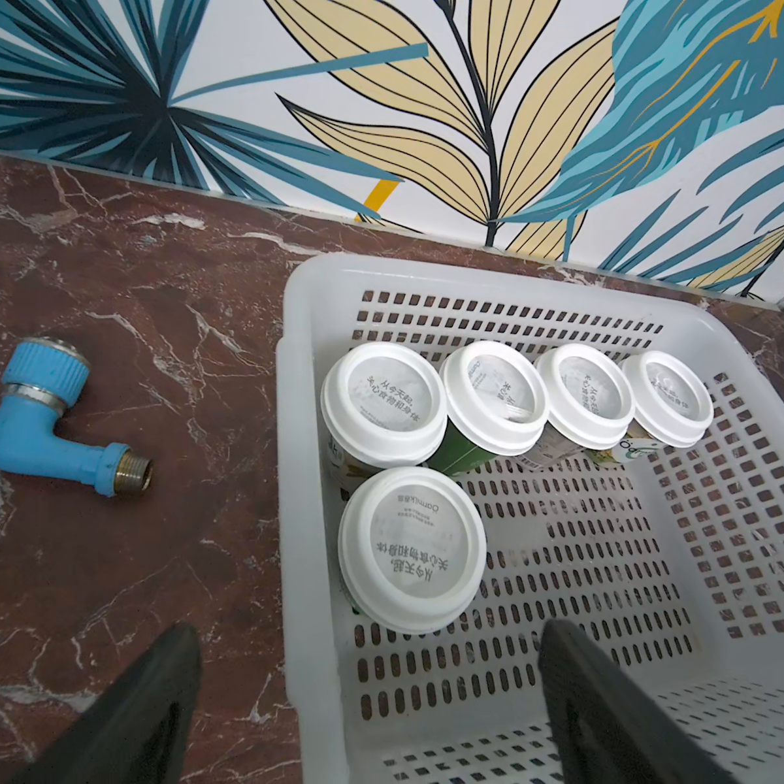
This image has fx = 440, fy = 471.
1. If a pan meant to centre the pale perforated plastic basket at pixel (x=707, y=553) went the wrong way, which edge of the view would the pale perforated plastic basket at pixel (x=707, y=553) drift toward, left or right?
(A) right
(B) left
A
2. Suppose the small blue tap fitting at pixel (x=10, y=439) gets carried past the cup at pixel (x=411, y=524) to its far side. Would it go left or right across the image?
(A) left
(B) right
B
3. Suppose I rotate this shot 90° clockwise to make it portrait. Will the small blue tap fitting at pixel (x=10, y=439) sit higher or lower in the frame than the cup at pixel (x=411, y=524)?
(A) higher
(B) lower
A
